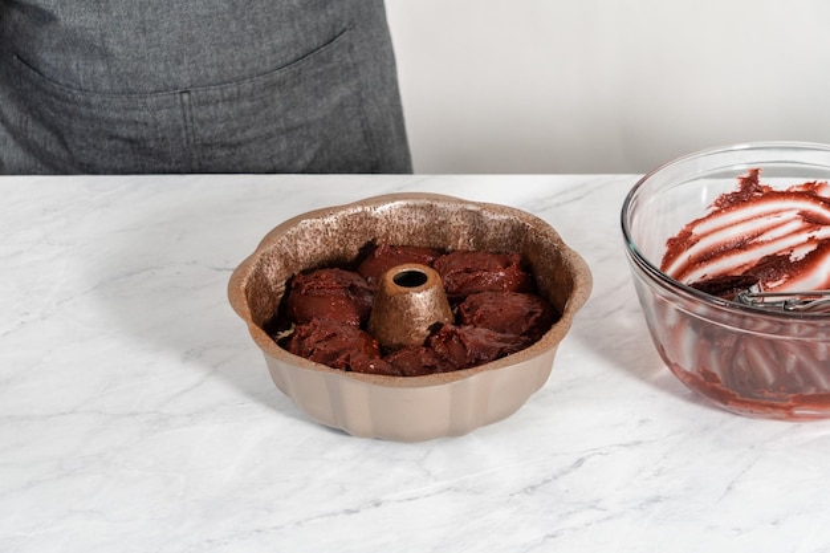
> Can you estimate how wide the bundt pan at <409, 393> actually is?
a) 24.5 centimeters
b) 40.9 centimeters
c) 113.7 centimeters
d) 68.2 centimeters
a
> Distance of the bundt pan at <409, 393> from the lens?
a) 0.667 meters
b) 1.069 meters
b
